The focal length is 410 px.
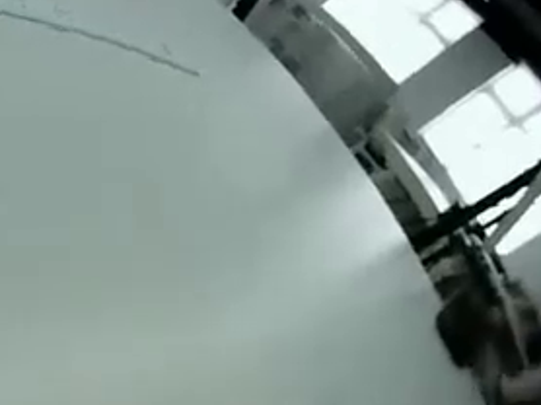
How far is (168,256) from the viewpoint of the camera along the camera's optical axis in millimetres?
208

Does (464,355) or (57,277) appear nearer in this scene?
(57,277)

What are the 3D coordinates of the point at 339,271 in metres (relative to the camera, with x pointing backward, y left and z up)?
(-0.374, -0.064, -0.061)

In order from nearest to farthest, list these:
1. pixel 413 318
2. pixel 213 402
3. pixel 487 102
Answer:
pixel 213 402 < pixel 413 318 < pixel 487 102

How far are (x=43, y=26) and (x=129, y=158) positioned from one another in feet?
0.503

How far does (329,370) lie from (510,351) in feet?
1.884

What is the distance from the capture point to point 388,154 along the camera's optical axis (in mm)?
2095

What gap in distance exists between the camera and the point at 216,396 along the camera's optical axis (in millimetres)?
172

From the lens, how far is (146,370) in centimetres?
15.2

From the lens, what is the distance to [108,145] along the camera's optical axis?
0.231m

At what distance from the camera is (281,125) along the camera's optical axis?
0.528 meters

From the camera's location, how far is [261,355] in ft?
0.706

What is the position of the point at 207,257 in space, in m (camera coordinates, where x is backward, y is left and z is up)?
(-0.232, 0.036, -0.032)

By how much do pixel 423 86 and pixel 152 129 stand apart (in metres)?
4.757

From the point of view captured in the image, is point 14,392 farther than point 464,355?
No

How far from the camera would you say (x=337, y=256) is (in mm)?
392

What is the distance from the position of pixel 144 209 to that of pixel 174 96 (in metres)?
0.161

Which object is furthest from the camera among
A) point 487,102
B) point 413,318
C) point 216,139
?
point 487,102

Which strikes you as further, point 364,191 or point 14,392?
point 364,191

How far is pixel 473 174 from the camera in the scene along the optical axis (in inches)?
161.46

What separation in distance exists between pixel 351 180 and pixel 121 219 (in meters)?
0.485

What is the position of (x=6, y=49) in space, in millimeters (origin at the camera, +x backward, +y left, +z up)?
(-220, 161, 114)

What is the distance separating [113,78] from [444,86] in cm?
474.4
